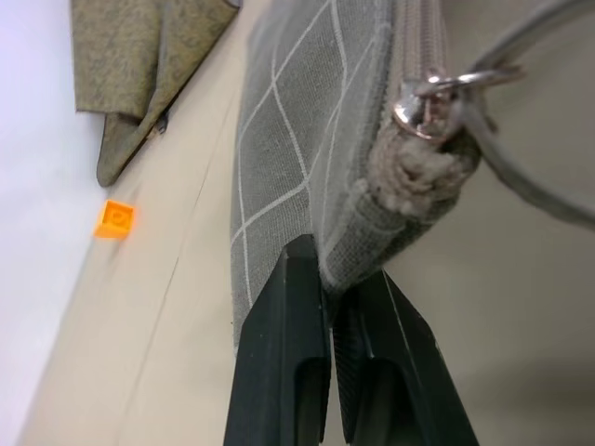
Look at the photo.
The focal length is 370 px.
Operator: How far away does the surface at (112, 163) sit from the point where this was shot in centimeters?
Robot: 60.7 cm from the camera.
Operator: Find the real distance, not the image one, between the surface at (246, 244) and the surface at (163, 78). [centimeters]
Robot: Somewhere around 42.4 cm.
Operator: Can you estimate how far the surface at (175, 72) is from the surface at (399, 66) in centimeters?
Robot: Close to 45.9 cm.
Operator: If you measured from the camera, would the surface at (399, 66) or the surface at (163, 78) be closer?
Robot: The surface at (399, 66) is closer to the camera.
